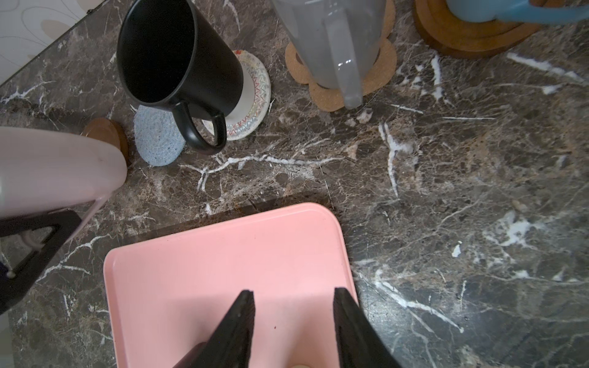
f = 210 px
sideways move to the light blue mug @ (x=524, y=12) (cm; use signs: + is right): 16
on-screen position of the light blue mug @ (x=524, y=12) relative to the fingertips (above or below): above
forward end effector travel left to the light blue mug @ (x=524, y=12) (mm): 117
